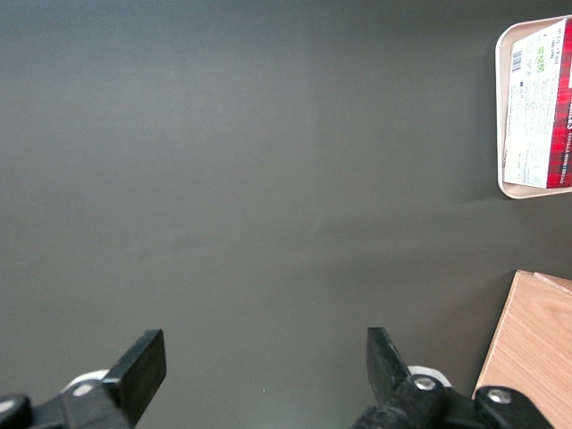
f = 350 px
estimated depth of pixel (x=461, y=283) (mm): 592
estimated depth of pixel (x=69, y=36) (mm): 514
estimated depth of pixel (x=140, y=312) (mm): 606
estimated depth of pixel (x=524, y=258) (mm): 581
estimated depth of pixel (x=387, y=95) (mm): 529
